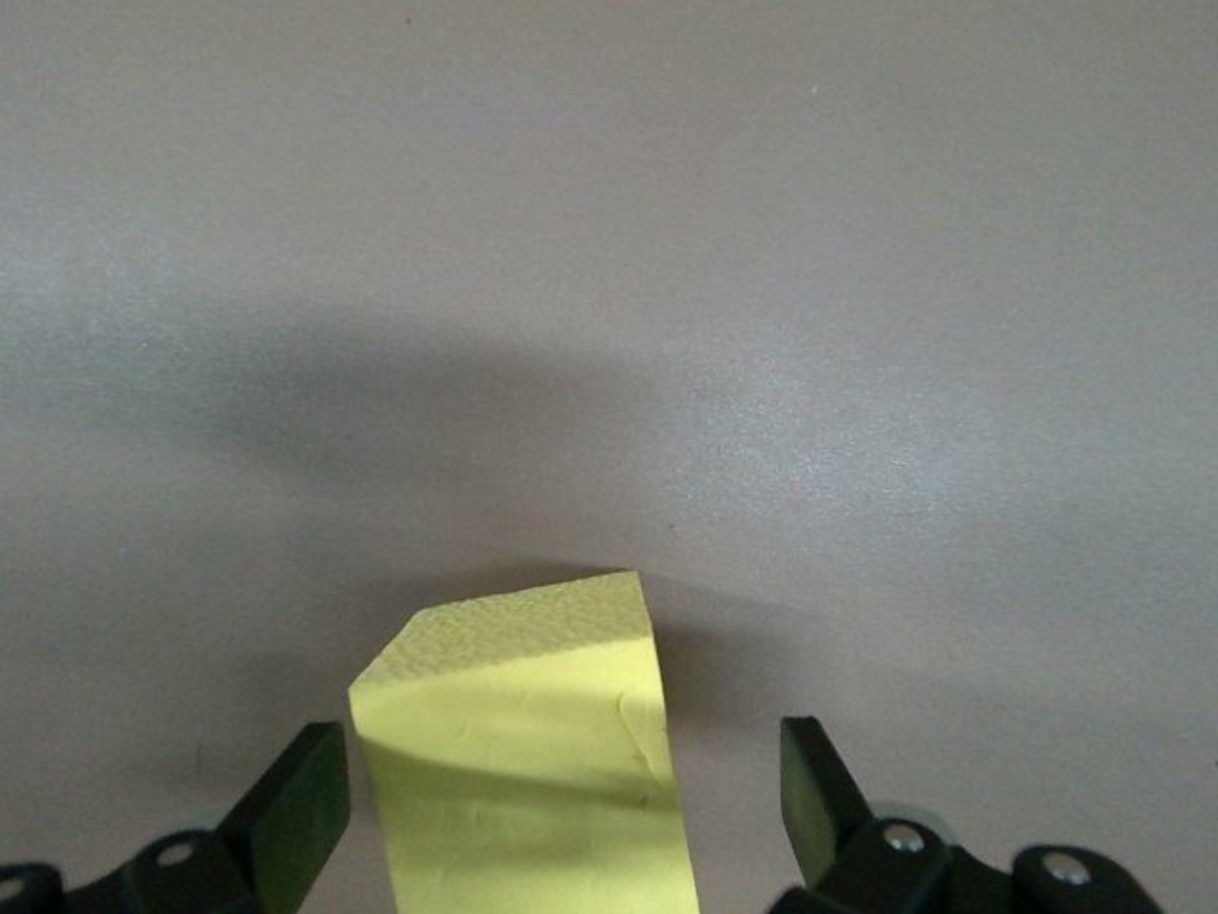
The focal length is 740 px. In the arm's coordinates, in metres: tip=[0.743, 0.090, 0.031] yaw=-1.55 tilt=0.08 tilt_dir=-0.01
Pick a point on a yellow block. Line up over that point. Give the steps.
Yellow block: at (509, 715)
Going straight down, the gripper lands at: (564, 728)
Gap right in the picture ≈ -0.010 m
Gap up in the picture ≈ 0.013 m
Picture right, in the arm's axes = (cos(yaw), sin(yaw)) = (cos(-1.55), sin(-1.55)) = (0.021, -1.000)
Picture up, in the arm's axes = (-sin(yaw), cos(yaw)) = (1.000, 0.021)
Move = gap right * picture right + gap up * picture up = -0.010 * (0.021, -1.000) + 0.013 * (1.000, 0.021) = (0.013, 0.010) m
Target = tip + move = (0.743, 0.090) + (0.013, 0.010) = (0.756, 0.100) m
Distance to move = sqrt(0.013^2 + 0.010^2) = 0.016 m
Lined up already (within 0.02 m)? 0.016 < 0.02, so yes
